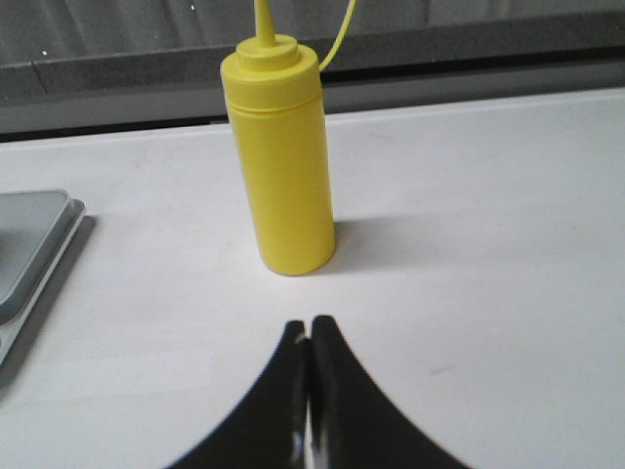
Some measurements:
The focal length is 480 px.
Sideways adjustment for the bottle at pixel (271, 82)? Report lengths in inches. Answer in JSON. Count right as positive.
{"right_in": -1.0}
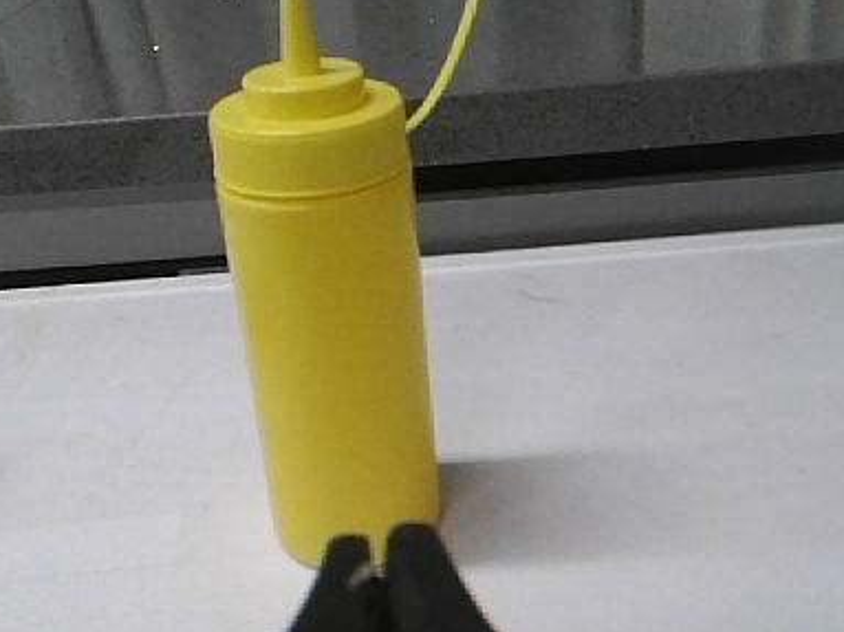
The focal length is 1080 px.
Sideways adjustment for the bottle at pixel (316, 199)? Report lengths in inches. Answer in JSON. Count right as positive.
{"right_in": -0.9}
